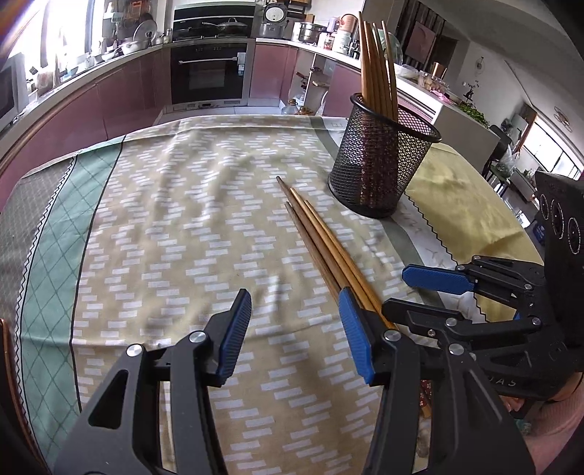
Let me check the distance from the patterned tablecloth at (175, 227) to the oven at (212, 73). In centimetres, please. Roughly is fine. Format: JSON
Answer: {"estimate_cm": 234}
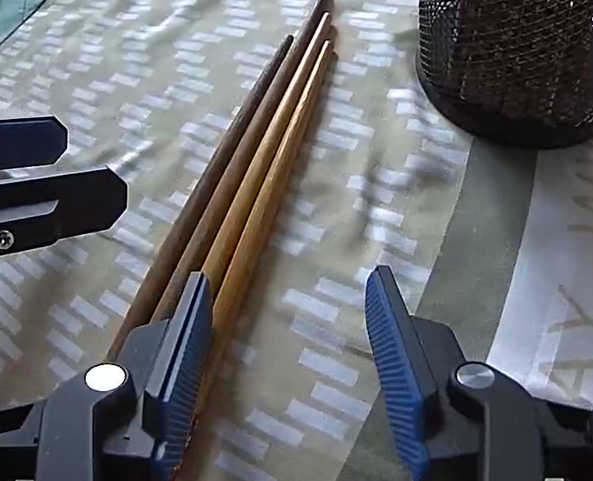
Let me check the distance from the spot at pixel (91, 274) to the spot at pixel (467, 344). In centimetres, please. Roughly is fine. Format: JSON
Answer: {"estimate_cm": 12}
